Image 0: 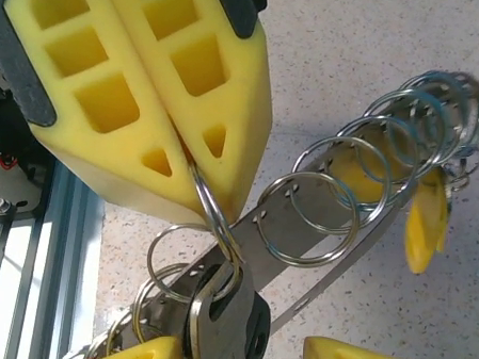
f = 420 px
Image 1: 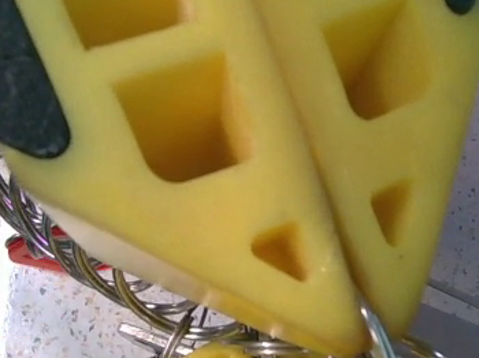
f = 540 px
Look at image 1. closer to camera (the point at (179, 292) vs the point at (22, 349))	The point at (179, 292)
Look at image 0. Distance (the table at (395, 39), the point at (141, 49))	44.8 cm
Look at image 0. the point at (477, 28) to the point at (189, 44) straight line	48.7 cm
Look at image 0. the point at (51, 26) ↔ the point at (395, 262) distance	28.0 cm
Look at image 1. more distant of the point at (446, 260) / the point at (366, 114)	The point at (446, 260)
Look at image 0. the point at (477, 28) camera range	46.5 cm
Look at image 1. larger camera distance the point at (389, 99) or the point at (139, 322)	The point at (139, 322)
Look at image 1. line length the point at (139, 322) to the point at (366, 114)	23.3 cm
